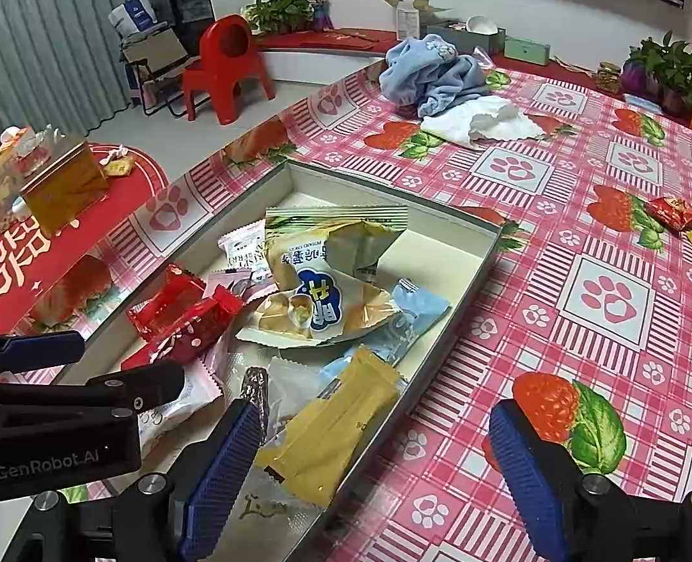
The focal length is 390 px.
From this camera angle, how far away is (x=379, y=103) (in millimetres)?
491

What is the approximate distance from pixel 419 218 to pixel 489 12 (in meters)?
1.58

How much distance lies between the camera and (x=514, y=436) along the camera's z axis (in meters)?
0.09

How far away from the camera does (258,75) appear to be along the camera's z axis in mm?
1868

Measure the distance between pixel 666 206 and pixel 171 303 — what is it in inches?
17.24

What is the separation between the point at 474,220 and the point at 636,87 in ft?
4.57

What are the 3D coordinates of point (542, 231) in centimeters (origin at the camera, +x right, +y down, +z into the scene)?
(16.3, -4.3, 30.1)

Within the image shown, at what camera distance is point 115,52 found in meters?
2.22

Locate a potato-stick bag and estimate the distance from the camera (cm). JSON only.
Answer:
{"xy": [320, 273], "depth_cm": 22.5}

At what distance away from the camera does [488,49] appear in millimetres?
1277

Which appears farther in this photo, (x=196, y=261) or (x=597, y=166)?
(x=597, y=166)

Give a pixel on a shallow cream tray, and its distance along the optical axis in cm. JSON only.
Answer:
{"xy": [476, 273], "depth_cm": 23.6}

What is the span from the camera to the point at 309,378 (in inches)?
9.35

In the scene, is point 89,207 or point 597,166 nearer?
point 597,166

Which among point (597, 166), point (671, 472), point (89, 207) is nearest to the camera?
point (671, 472)

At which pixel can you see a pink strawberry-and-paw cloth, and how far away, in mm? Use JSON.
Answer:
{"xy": [614, 305], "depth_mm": 243}

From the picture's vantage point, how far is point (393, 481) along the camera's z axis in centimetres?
19.3

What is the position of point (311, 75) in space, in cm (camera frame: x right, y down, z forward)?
(-19.1, -106.4, 184.9)

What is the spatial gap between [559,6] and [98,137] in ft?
9.19

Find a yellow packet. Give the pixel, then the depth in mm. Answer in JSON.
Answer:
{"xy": [332, 427], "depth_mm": 180}

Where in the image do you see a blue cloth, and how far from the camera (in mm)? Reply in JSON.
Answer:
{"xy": [432, 75], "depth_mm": 424}

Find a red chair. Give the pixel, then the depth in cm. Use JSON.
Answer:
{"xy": [227, 62], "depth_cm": 167.1}

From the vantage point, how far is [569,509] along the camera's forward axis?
0.198 ft
